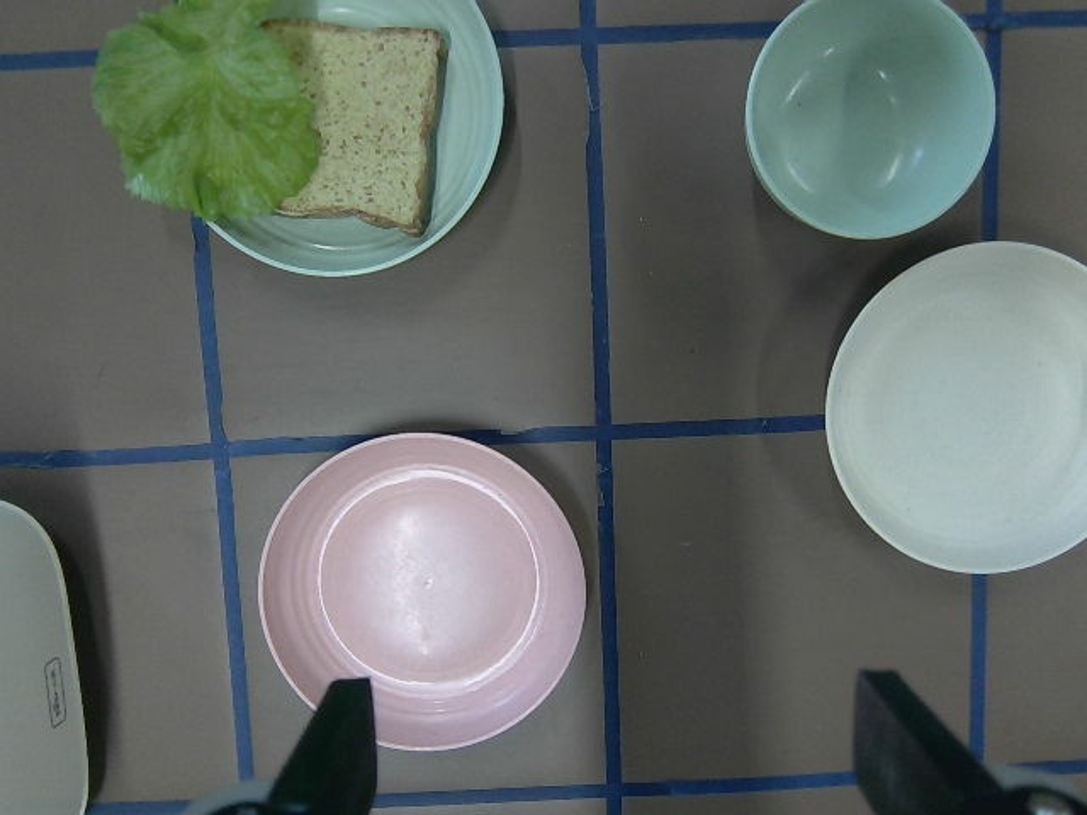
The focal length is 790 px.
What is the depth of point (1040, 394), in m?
0.49
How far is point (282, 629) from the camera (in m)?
0.50
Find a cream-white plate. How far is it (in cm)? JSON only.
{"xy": [957, 394], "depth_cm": 49.3}
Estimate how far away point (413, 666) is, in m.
0.51
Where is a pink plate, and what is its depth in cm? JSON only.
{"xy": [420, 564], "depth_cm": 50.8}
